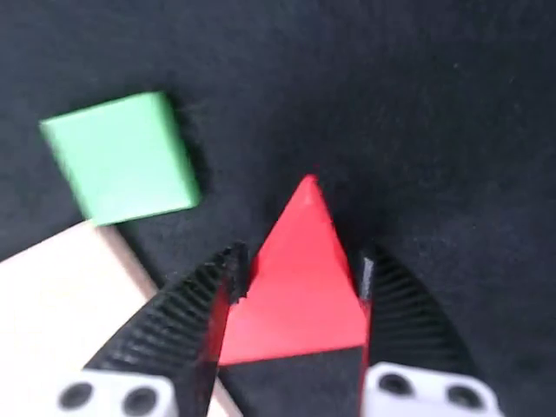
The spot at pixel 254,85 — depth? Use inches. Digits only.
Answer: 4.5
Locate a red triangle and estimate the distance from the camera (inches).
Answer: 295,300, 5.0 in
Next, the distance between the spot at pixel 200,314 and the spot at pixel 412,142. Use inches. Digits only.
Answer: 3.0
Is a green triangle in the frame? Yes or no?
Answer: no
